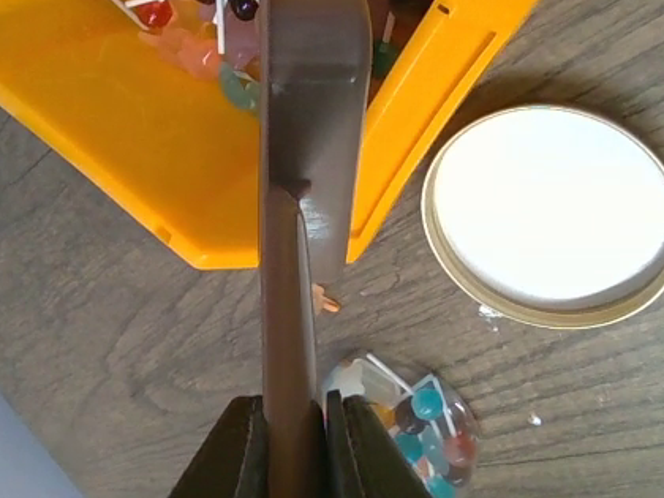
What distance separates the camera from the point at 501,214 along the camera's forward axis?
231 mm

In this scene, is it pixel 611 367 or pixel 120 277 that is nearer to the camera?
pixel 611 367

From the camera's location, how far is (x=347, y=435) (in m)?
0.078

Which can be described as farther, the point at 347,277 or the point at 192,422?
the point at 192,422

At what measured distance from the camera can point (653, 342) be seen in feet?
0.759

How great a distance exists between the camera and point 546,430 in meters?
0.277

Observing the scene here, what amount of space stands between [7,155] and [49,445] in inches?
12.58

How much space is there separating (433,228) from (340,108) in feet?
0.407

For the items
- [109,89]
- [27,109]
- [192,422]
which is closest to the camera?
[27,109]

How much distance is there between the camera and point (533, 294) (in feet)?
0.793

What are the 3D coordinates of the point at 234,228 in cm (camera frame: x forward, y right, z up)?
(21.3, -3.4, 0.7)

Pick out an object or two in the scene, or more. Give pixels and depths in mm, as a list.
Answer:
- bin (101, 132): 215 mm
- lid (554, 211): 221 mm
- scoop (316, 37): 120 mm

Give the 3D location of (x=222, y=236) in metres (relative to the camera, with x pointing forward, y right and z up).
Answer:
(0.209, -0.038, 0.004)

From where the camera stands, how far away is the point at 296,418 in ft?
0.280

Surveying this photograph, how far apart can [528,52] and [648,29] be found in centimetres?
3.4

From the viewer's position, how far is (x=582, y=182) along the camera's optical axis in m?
0.211

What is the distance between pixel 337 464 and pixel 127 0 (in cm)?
22.7

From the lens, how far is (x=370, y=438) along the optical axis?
3.03 inches
